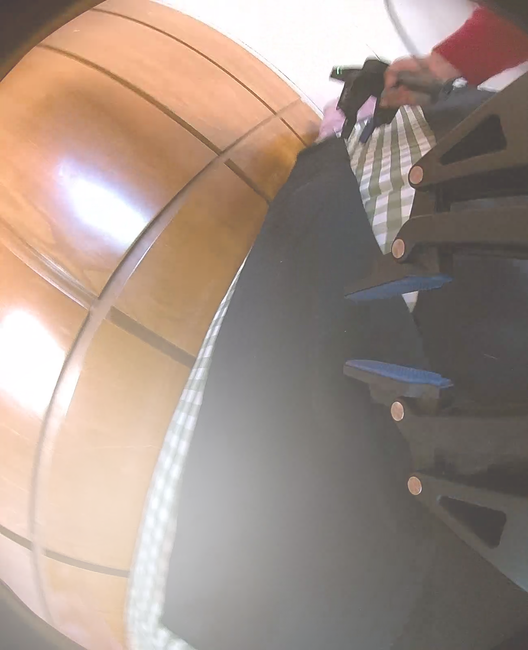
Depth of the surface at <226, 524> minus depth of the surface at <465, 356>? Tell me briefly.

1.5 in behind.

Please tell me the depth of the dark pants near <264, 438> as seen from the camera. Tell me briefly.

Approximately 6.4 in.

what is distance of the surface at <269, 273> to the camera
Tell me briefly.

Somewhere near 10.6 in.

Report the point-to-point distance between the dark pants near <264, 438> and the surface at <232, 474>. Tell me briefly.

Straight line: 1.7 in.

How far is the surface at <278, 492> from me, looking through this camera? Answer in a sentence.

The surface at <278, 492> sits about 5.3 in away.

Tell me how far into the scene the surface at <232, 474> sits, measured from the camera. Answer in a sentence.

The surface at <232, 474> sits about 6.4 in away.

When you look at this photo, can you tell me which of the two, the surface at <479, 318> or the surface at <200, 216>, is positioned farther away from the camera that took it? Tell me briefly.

The surface at <200, 216>.

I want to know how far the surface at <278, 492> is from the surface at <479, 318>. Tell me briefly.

Around 6.2 in, point to point.

